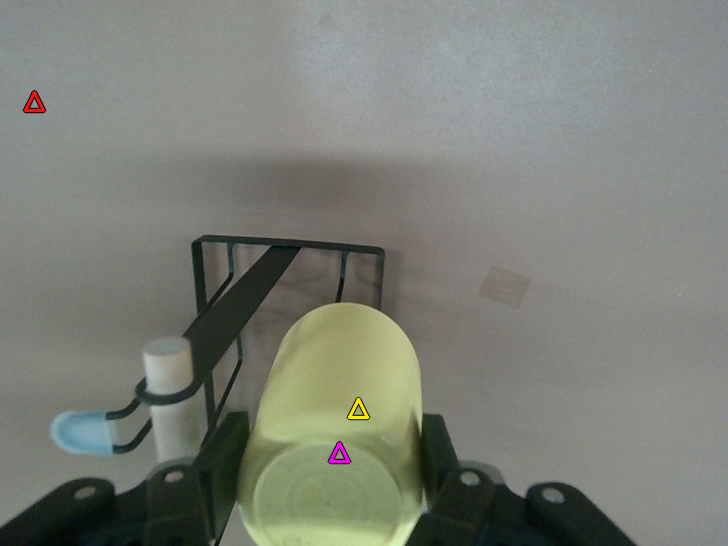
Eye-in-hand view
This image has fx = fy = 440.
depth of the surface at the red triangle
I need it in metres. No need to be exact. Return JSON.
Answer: {"result_m": 0.28}
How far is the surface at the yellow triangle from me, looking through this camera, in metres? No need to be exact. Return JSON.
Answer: {"result_m": 0.14}
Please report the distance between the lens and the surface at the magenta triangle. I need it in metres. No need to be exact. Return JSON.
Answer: {"result_m": 0.13}
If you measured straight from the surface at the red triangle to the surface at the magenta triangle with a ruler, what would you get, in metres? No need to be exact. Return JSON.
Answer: {"result_m": 0.31}
